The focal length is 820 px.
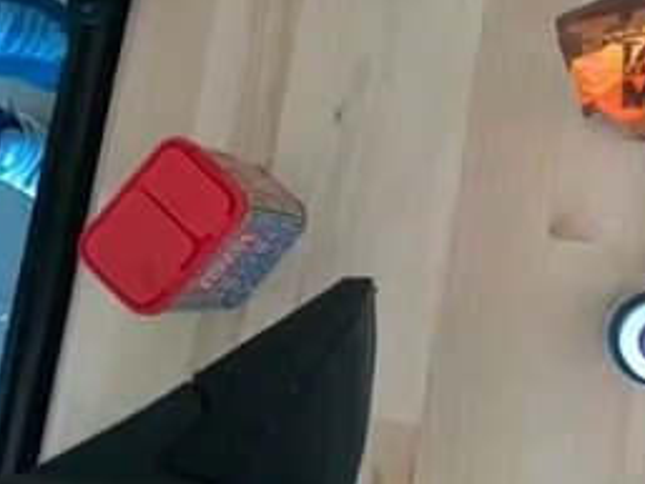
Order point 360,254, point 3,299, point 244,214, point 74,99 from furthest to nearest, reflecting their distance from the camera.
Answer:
point 3,299 > point 74,99 > point 360,254 > point 244,214

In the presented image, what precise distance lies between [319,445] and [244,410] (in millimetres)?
14

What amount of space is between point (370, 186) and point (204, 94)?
10.1cm

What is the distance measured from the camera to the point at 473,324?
0.382m

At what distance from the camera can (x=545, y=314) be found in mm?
372

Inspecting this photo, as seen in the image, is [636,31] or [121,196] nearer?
[636,31]

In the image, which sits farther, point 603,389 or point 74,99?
point 74,99

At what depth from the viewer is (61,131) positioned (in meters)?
0.454

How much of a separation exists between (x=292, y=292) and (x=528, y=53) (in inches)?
6.46

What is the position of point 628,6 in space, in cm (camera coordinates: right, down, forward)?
(10.3, -8.0, 25.8)

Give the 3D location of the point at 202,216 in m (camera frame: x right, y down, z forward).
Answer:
(-0.046, -0.011, 0.339)

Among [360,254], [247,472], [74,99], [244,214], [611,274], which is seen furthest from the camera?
[74,99]

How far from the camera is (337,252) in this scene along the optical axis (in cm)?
40.5

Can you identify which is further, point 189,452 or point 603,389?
point 603,389

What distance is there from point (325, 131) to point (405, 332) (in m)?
0.107

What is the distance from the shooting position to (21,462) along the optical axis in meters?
0.451

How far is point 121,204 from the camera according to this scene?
13.76 inches

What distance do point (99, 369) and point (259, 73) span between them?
6.66 inches

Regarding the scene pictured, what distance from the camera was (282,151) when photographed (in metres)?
0.418

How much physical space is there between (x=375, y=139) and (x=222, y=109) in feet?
0.271

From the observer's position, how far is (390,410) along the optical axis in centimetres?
39.3

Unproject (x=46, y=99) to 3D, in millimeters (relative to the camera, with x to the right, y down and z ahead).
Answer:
(-453, -245, 1463)

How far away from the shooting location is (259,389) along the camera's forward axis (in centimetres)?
7.6
